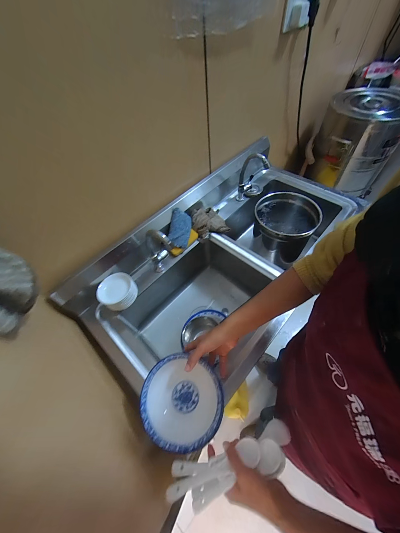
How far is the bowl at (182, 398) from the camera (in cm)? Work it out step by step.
Edges: (182, 352), (182, 455)
Actual size ≈ 20.7 cm
Size in the image = 455 − 352 = 103 px
Focal length ≈ 200 px
Depth = focal length × actual size ÷ size in the image = 200 × 20.7 ÷ 103 = 40.2 cm
